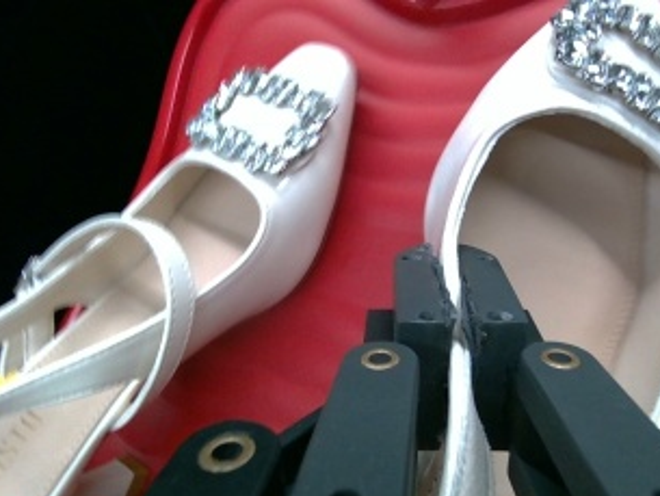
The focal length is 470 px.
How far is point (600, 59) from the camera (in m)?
0.126
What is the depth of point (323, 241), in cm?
20.7
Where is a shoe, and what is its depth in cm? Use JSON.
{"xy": [228, 215], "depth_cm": 20.4}
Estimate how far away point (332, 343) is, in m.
0.195
